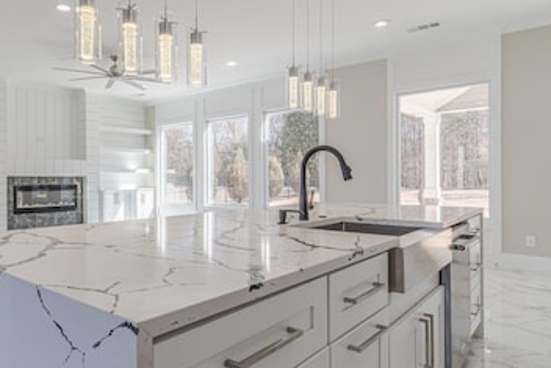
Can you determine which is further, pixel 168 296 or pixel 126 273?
pixel 126 273

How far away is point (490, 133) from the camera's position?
5.44 meters

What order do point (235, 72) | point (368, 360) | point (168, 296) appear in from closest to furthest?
1. point (168, 296)
2. point (368, 360)
3. point (235, 72)

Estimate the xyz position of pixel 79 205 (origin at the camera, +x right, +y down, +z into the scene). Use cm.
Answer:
(-362, 40, 708)

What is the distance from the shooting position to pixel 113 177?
26.2 ft

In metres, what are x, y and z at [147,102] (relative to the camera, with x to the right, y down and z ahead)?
(-2.79, -1.76, 8.57)

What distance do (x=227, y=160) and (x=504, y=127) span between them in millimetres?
4316

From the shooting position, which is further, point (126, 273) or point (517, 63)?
point (517, 63)

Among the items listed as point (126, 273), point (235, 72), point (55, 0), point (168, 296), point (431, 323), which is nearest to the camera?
point (168, 296)

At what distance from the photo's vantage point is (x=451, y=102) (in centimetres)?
577

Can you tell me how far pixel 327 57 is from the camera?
608 centimetres

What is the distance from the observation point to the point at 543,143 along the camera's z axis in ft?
17.0

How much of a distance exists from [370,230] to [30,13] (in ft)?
12.7

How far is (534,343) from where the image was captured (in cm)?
307

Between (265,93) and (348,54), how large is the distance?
173 cm

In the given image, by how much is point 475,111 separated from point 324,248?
16.2ft

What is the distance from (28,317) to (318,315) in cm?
70

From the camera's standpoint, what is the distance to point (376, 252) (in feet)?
4.69

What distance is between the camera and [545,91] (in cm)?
516

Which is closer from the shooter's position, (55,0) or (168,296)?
(168,296)

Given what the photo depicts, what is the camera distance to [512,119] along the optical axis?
5.32 m

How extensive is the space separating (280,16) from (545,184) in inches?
136

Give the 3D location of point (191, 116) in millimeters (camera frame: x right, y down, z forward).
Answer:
(-1720, -1350, 8081)
